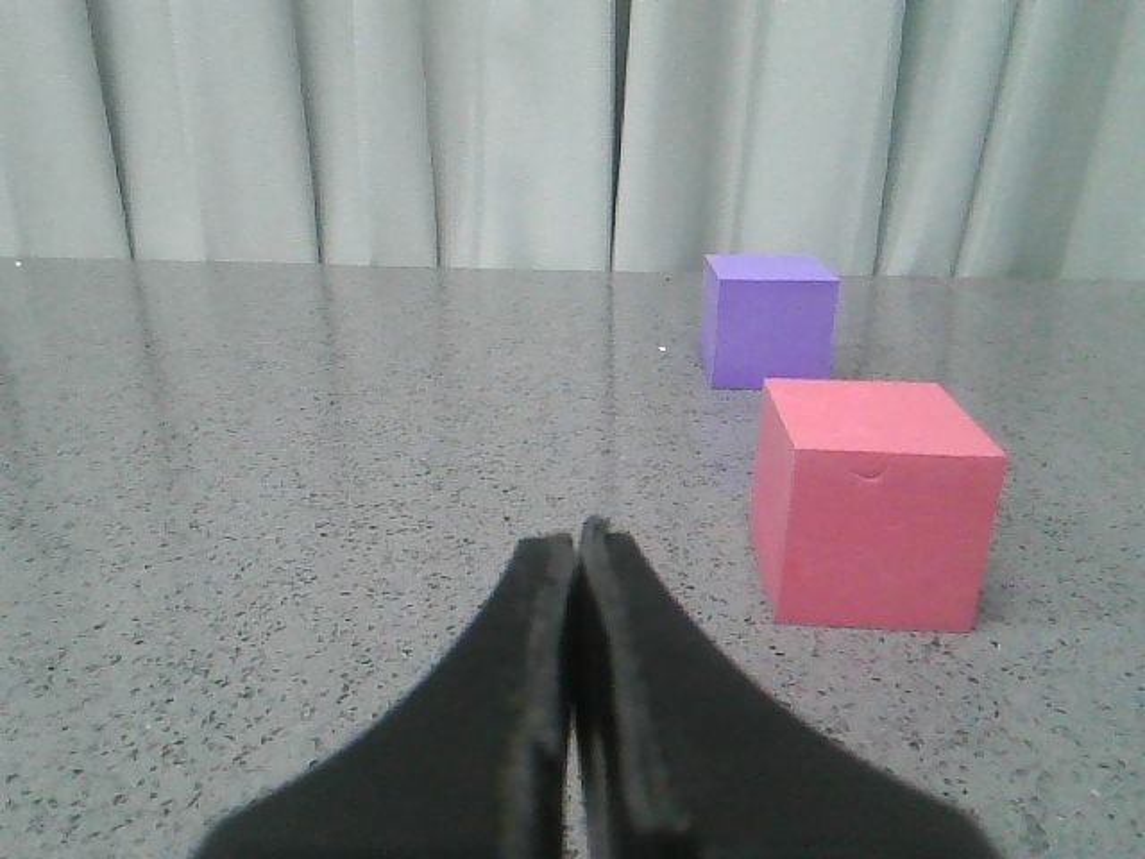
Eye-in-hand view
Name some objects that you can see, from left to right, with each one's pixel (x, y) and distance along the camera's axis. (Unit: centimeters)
1. purple block: [764, 317], 45.1 cm
2. red block: [873, 503], 25.6 cm

